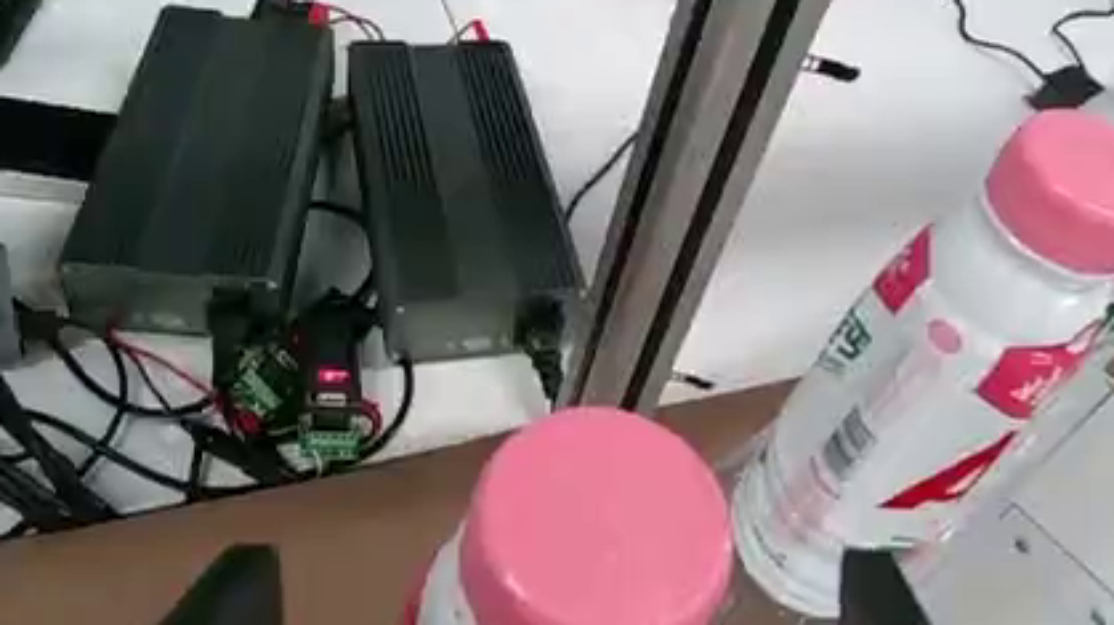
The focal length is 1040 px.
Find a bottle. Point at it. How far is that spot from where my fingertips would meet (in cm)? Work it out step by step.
Where the fingertips would meet: pixel (567, 570), depth ≈ 15.6 cm
Bottle: pixel (979, 320), depth ≈ 25.6 cm
Forward = object depth − fingertip depth = 25.6 − 15.6 = 10.0 cm
Right of the fingertips ≈ 9.7 cm
Down from the fingertips ≈ -3.0 cm
Total distance = √(forward² + right² + down²) = √(10.0² + 9.7² + (-3.0)²) = 14.3 cm
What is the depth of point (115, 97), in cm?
74.2
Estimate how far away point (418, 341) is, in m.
0.63
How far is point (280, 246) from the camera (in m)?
0.61
